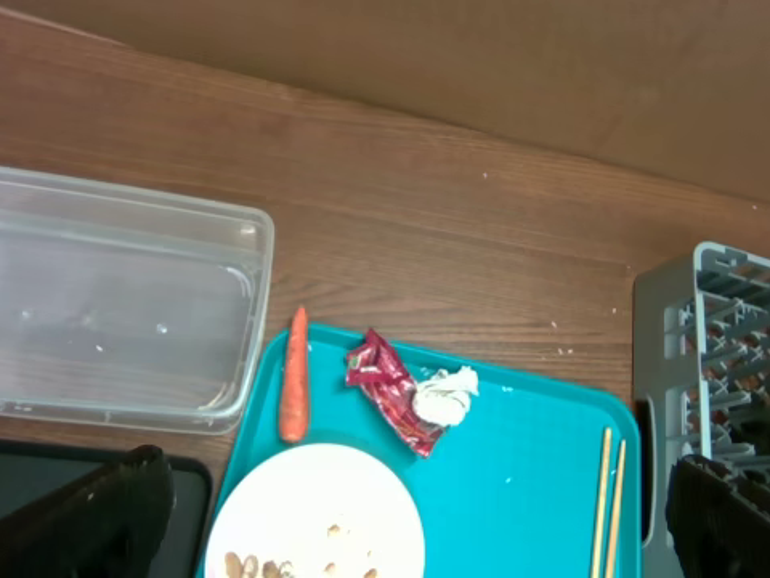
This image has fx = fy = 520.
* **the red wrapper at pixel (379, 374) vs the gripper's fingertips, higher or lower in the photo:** higher
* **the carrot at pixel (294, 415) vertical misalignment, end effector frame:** 24.1 centimeters down
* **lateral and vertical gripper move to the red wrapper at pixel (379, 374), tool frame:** 4.2 centimeters to the left; 22.5 centimeters down
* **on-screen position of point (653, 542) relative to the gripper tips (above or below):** below
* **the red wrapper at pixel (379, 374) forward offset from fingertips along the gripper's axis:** 35.1 centimeters
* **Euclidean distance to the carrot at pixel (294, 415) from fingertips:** 40.9 centimeters
